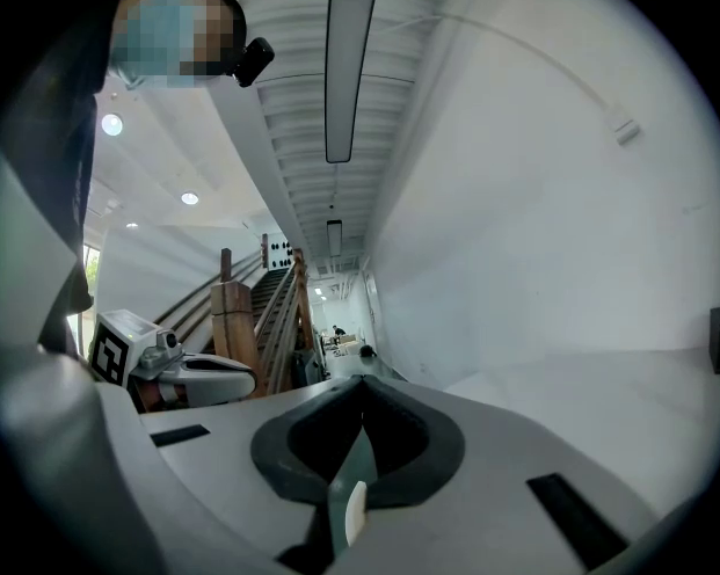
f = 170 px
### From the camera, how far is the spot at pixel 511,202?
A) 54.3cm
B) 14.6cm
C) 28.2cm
A

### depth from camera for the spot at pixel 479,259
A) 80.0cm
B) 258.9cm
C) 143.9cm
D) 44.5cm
A

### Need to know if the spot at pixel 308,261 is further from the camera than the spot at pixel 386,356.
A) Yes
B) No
A

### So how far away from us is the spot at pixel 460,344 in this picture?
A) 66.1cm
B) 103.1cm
B

